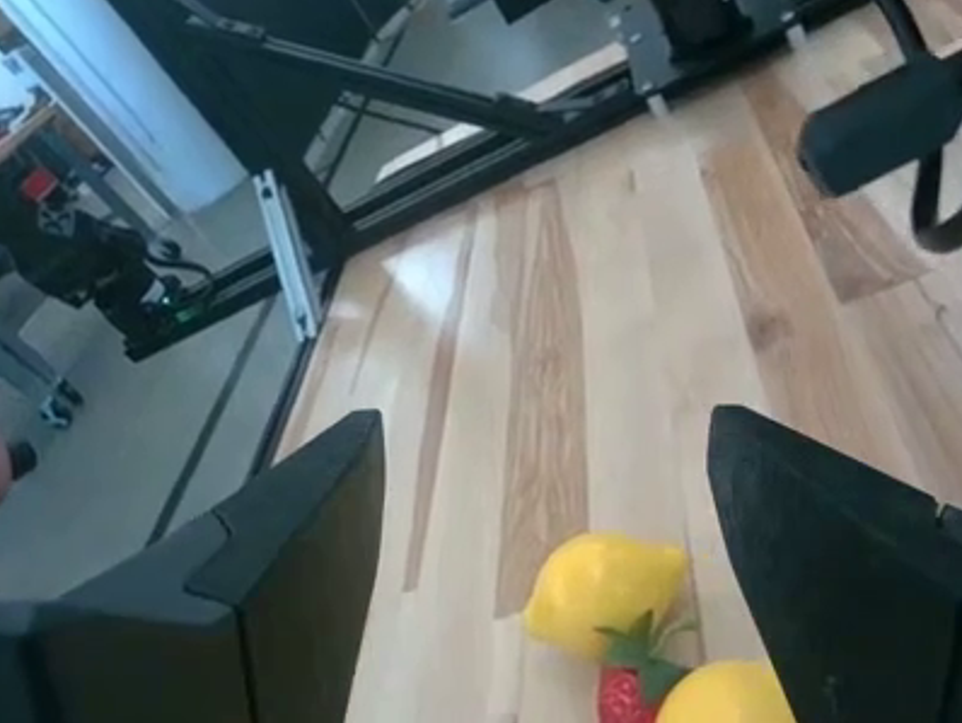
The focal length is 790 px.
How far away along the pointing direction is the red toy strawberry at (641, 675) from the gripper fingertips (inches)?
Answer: Something like 3.9 inches.
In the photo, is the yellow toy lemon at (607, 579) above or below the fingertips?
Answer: The yellow toy lemon at (607, 579) appears below the fingertips in the photo.
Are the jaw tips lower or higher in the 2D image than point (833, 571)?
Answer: The jaw tips are higher in the 2D image.
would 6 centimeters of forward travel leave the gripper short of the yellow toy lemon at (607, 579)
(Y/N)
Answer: Y
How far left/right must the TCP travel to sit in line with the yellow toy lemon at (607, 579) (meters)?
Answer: Roughly 0.037 meters right.
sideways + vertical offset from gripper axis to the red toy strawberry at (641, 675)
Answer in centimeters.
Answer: It's 4.4 centimeters right and 14.6 centimeters down.
